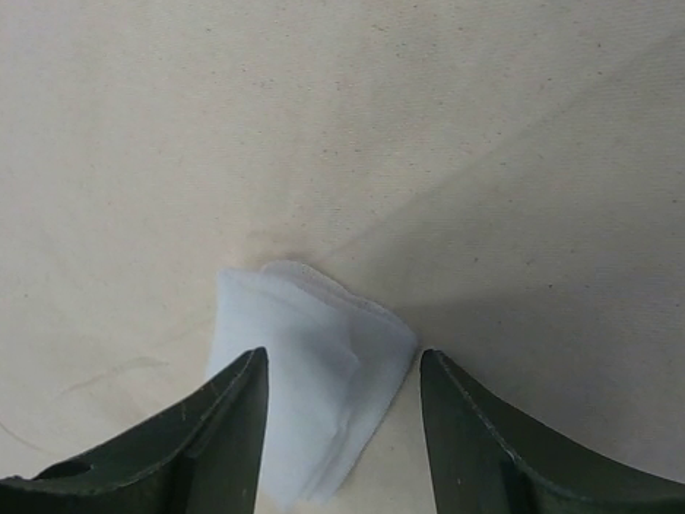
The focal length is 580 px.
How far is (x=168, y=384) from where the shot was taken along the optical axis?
7.81 inches

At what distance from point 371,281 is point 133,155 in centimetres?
8.5

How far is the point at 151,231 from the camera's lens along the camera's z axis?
182 mm

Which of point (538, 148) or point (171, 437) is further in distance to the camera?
point (538, 148)

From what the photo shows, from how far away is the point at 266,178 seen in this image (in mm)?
155

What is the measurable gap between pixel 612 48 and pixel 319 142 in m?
0.07

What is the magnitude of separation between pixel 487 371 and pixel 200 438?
0.08 meters

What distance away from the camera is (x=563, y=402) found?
5.15 inches

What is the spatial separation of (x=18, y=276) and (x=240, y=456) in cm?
16.2

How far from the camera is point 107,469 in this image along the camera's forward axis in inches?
2.81

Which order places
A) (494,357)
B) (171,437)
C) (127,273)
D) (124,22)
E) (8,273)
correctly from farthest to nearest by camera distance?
1. (8,273)
2. (127,273)
3. (124,22)
4. (494,357)
5. (171,437)

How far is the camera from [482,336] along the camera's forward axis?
5.37 inches

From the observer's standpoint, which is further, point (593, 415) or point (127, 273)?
point (127, 273)

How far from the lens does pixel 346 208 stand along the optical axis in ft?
0.48

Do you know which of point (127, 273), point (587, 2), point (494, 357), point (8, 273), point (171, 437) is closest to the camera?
point (171, 437)

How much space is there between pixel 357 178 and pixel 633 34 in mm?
65

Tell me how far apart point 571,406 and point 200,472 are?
0.09 meters

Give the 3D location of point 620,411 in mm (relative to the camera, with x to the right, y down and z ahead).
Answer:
(62, 34, 125)

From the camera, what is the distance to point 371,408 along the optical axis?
0.16 metres

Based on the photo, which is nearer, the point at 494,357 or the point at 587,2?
the point at 587,2

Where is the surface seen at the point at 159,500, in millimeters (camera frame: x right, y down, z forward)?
(-21, 28, 65)

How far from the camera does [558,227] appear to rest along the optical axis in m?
0.12

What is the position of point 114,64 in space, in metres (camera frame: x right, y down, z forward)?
(-0.066, -0.056, 0.170)
